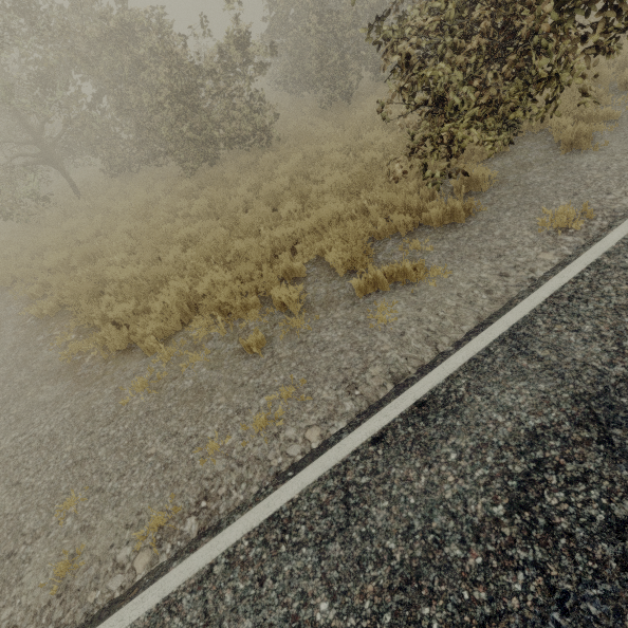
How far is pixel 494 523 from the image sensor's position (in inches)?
97.7

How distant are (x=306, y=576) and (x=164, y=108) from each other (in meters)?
12.8

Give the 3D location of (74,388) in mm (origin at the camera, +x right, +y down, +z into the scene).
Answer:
(-4086, 1275, 5726)

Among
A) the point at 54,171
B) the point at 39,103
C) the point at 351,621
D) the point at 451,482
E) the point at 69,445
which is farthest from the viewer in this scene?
the point at 54,171

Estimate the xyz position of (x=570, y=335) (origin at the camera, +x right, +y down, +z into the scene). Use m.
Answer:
(2.63, 0.23, 3.49)

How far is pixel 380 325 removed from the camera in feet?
15.2

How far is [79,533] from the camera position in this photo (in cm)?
359

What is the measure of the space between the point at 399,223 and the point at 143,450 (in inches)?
206

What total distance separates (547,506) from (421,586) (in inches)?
42.5

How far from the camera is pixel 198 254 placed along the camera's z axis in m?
6.99

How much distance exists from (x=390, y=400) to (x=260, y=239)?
4920 mm

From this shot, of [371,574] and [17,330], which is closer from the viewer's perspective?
[371,574]

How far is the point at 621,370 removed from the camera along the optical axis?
3.06 metres

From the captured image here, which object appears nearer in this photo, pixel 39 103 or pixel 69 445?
pixel 69 445

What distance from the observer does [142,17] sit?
9697mm

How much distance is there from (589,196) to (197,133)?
1113cm

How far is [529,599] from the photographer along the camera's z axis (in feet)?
6.99

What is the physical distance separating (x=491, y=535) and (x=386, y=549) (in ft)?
2.51

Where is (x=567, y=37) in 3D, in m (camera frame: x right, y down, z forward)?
(3.10, -3.39, 4.21)

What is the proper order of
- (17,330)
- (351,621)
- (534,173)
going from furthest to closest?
(17,330)
(534,173)
(351,621)

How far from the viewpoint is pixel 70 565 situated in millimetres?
3326

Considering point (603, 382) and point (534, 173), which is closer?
point (603, 382)

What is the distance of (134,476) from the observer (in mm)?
3926
